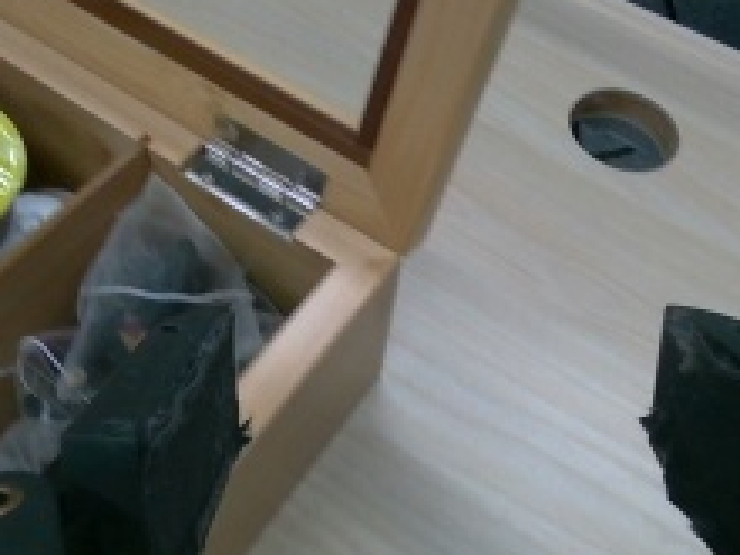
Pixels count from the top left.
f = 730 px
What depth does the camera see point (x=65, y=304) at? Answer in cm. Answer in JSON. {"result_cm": 20.7}
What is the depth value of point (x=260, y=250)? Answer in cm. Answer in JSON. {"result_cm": 20.5}
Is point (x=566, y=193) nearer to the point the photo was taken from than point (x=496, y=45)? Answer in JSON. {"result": false}
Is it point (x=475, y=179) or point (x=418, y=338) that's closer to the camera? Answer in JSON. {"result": "point (x=418, y=338)"}
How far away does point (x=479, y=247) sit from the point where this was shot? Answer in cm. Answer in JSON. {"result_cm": 28.7}
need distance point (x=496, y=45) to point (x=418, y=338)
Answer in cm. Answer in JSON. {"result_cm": 12.5}
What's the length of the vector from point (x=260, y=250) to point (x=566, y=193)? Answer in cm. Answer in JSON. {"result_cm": 15.3}
